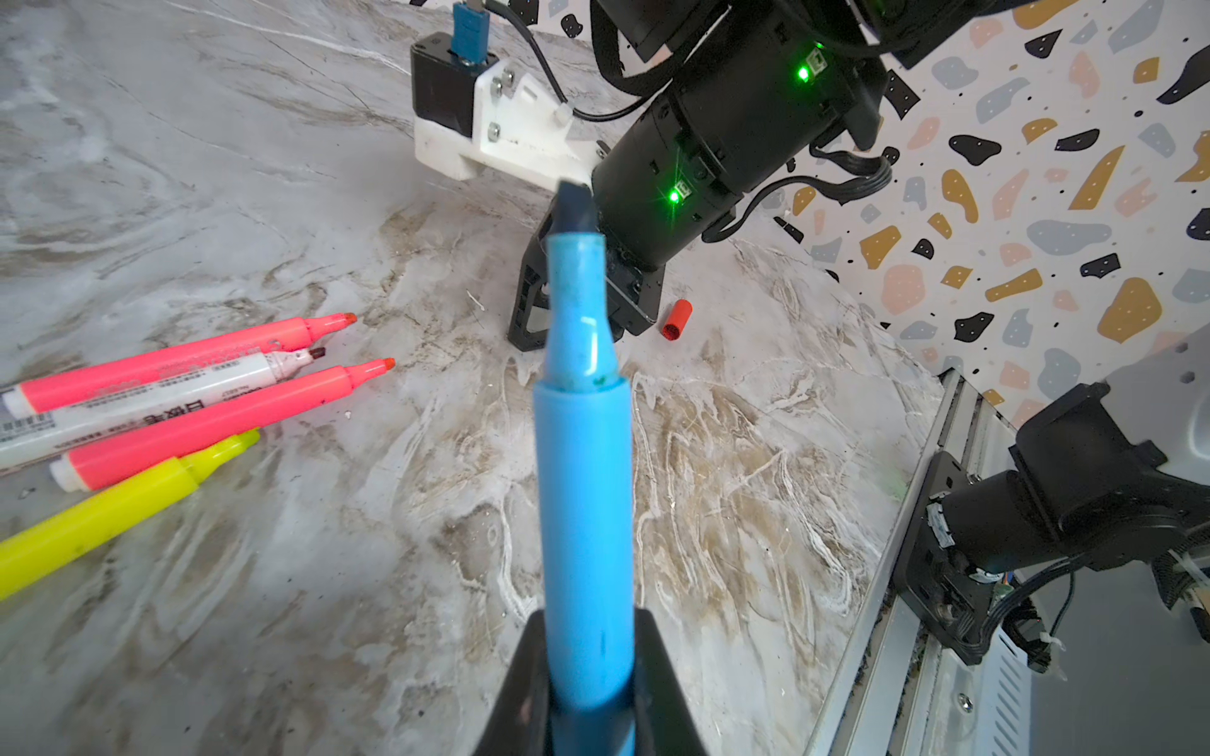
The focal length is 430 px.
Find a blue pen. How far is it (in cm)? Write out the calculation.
Pixel: (581, 392)
Opposite edges: (538, 470), (631, 467)
Apparent span = √((631 - 538)² + (470 - 467)²) = 93 px
Real span ≈ 1.4 cm
Depth = focal length · real span / apparent span = 430 · 1.4 / 93 = 6.5 cm
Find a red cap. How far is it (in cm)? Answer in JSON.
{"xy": [682, 308], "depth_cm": 36.2}
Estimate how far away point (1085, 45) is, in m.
0.425
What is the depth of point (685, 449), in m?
0.296
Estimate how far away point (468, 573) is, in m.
0.198
